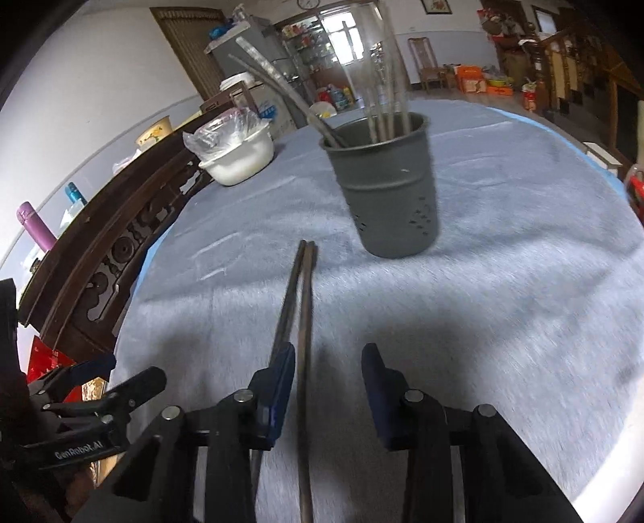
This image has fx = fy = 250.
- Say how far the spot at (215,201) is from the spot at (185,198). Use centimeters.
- 20.4 centimeters or so.
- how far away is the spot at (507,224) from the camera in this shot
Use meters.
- 0.170 meters or so.
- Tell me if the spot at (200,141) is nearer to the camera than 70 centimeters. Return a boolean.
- True
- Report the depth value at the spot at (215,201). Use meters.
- About 0.458 meters.
